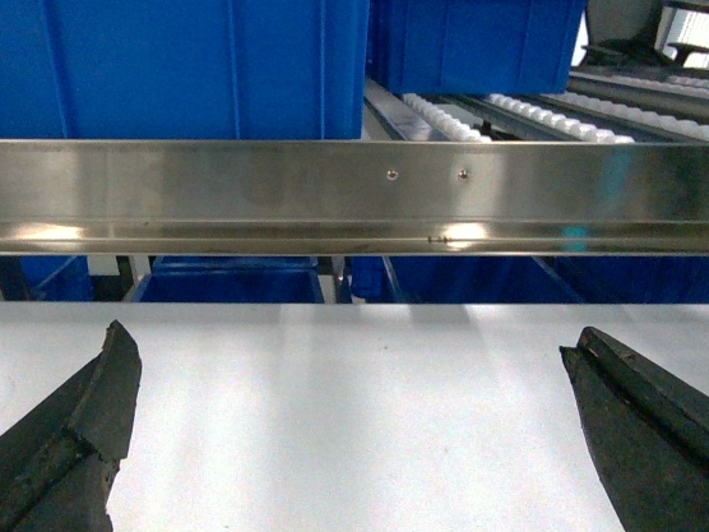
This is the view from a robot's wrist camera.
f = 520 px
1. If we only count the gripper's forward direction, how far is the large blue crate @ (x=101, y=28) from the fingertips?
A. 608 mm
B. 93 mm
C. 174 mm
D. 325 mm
D
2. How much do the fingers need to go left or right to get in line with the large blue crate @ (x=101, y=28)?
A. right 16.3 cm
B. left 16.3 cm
B
